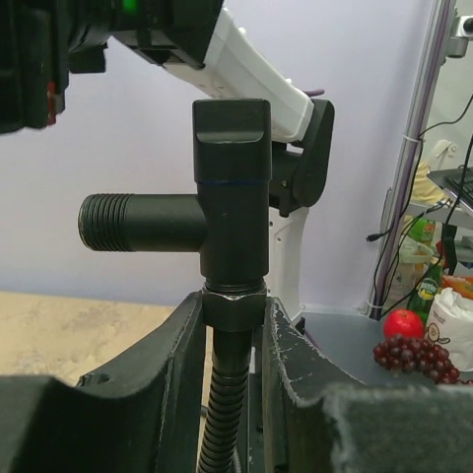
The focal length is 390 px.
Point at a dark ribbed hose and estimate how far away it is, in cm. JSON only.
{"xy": [231, 369], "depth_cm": 14.0}
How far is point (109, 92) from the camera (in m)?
0.768
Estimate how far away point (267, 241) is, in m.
0.135
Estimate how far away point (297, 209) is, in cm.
47.8
